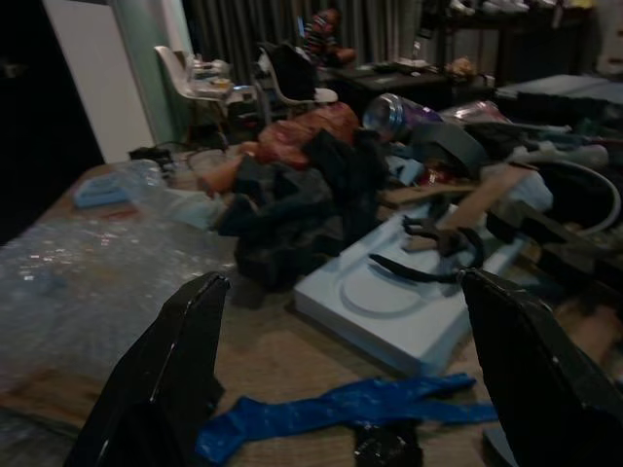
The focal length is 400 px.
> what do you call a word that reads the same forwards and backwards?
a palindrome
> Camera distance of pixel (172, 372), in centimetres? Roughly is fine.
7 centimetres.
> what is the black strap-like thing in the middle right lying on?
it's lying on a flat white box-like object.
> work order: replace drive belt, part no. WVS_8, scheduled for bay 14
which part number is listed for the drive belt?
the part number is WVS_8.
> Measured from the camera, is pixel (49, 427) farther than pixel (576, 393)? Write 1 for yes and 0 for no.
1
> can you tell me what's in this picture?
it's a dim view from between two dark gripper fingers of a cluttered table piled with plastic, cloth and odd bits, with chairs, another table and a person in the background.
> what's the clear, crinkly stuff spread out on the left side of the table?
it looks like a sheet of clear plastic wrap.
> Which lies at the greater depth: the blue strap near (341, 409) or pixel (378, 305)?
Pixel (378, 305).
